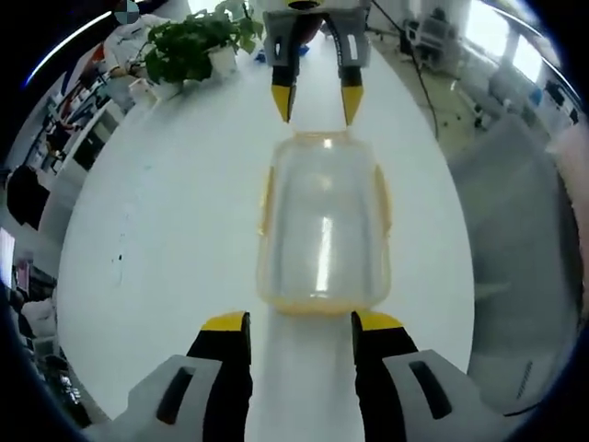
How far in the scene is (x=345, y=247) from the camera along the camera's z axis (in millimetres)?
225

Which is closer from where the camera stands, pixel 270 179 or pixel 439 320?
pixel 439 320

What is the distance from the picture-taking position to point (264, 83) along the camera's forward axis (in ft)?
1.333

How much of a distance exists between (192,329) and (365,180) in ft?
1.014

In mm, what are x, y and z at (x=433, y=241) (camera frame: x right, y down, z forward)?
(174, 27, 214)

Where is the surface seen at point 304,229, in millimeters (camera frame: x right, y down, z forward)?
(4, 10, 238)

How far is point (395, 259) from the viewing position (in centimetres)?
21.2

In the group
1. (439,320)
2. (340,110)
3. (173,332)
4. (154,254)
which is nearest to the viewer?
(439,320)

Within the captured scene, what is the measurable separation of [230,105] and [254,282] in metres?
0.393

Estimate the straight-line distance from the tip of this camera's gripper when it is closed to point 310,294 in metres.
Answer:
0.089

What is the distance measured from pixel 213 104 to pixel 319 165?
1.146 ft

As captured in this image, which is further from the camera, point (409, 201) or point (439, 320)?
point (409, 201)

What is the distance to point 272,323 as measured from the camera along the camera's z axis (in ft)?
0.646

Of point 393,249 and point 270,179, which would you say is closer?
point 393,249

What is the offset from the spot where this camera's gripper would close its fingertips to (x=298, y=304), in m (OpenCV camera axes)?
(0.000, 0.041, 0.079)

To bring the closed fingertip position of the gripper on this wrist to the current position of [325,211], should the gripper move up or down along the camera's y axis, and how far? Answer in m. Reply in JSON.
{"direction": "up", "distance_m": 0.063}

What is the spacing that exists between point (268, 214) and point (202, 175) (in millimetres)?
148

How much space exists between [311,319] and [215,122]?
409 mm

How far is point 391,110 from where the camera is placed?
12.68 inches

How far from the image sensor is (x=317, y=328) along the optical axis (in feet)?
0.626

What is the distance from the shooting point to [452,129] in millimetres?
1307

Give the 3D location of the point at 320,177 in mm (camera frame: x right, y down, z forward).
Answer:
(28, -61, 267)

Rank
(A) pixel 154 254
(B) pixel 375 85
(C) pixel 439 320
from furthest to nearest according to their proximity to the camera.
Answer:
(B) pixel 375 85
(A) pixel 154 254
(C) pixel 439 320

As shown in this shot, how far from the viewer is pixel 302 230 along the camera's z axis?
238 millimetres

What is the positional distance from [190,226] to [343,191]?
8.92 inches

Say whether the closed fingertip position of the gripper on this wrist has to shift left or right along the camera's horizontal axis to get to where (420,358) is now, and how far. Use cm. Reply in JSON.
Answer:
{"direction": "right", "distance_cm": 4.8}

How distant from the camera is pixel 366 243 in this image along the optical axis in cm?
22.4
